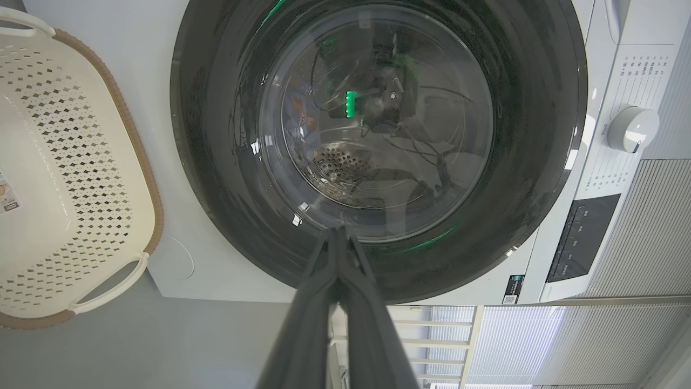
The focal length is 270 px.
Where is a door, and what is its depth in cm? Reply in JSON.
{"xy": [216, 162], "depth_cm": 33.7}
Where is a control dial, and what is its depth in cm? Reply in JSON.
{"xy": [631, 128], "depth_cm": 28.5}
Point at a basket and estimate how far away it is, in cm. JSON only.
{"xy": [81, 162], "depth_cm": 36.8}
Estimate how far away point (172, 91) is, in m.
0.304
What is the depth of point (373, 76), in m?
0.323
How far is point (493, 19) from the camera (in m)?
0.255
